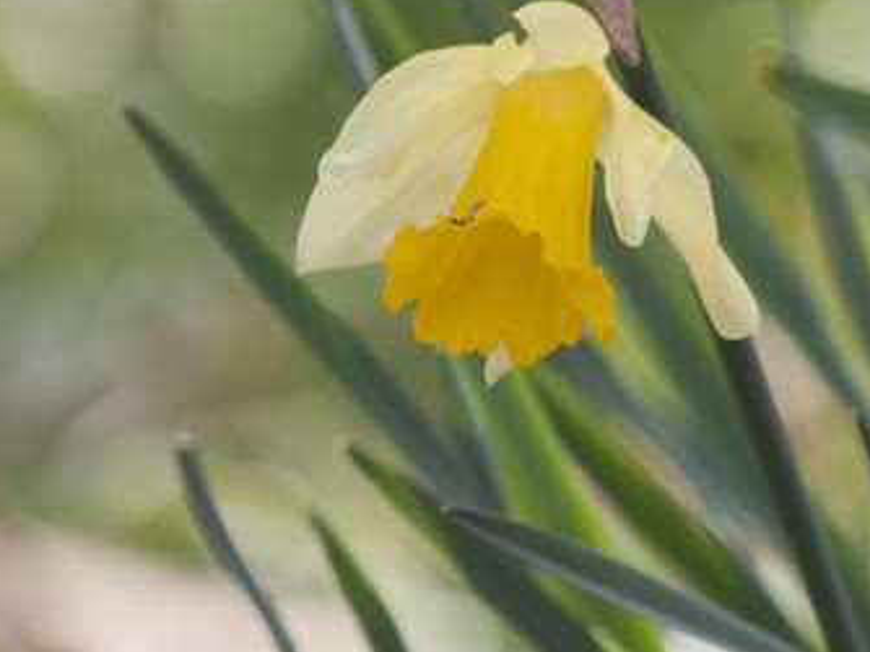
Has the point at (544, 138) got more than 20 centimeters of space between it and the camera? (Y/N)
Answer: Y.
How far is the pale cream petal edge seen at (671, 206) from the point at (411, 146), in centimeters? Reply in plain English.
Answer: Measured point to point, the pale cream petal edge seen at (671, 206) and the point at (411, 146) are 3.7 centimeters apart.
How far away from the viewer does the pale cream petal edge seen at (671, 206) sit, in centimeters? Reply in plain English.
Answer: The pale cream petal edge seen at (671, 206) lies at roughly 39.9 centimeters from the camera.
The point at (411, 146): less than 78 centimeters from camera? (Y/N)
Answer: Y.
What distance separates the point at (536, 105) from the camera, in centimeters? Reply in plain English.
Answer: The point at (536, 105) appears at a camera distance of 40.9 centimeters.
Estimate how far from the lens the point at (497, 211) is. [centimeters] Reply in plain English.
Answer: The camera sees the point at (497, 211) at a depth of 40.6 centimeters.
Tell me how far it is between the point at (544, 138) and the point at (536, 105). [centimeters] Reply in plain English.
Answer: The point at (536, 105) lies at a distance from the point at (544, 138) of about 0.5 centimeters.
